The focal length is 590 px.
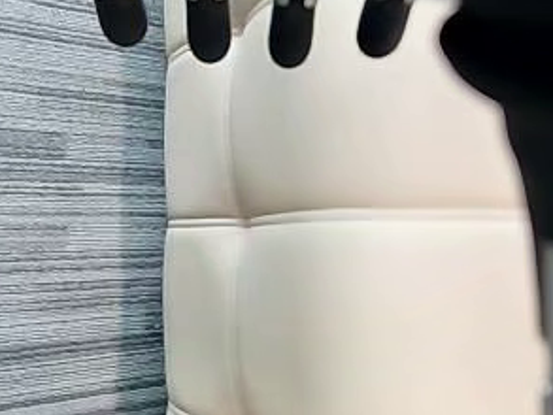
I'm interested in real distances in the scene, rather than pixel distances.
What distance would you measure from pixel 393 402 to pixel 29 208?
0.438 metres

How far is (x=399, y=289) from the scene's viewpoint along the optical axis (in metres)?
0.408

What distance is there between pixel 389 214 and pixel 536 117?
35.1 centimetres

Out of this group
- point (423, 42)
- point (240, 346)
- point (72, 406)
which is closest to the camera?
point (423, 42)

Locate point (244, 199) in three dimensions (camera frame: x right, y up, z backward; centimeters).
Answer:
(-2.9, 0.8, -53.4)

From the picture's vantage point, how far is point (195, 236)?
62.0 centimetres

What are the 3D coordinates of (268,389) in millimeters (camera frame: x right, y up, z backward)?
(-6, -145, -493)

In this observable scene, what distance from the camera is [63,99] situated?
65.9 cm

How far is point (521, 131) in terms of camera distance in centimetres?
6.9

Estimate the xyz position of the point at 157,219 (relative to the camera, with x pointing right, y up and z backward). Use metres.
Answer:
(-0.143, -0.013, -0.720)

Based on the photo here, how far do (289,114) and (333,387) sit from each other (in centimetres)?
20.8

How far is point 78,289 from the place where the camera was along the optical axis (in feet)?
2.220

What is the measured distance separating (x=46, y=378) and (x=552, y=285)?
26.20 inches

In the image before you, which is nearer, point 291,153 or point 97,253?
point 291,153

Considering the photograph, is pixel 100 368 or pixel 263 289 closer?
pixel 263 289

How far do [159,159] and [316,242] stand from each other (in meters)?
0.334

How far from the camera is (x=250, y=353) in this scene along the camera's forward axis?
52.0 cm

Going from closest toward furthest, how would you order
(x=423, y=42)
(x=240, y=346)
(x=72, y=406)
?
(x=423, y=42) < (x=240, y=346) < (x=72, y=406)

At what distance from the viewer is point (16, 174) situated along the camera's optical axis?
640 millimetres

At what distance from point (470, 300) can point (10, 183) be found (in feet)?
1.578

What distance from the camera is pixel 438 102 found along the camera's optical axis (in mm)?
413

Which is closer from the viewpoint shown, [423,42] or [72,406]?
[423,42]

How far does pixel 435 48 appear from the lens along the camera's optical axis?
16.17 inches
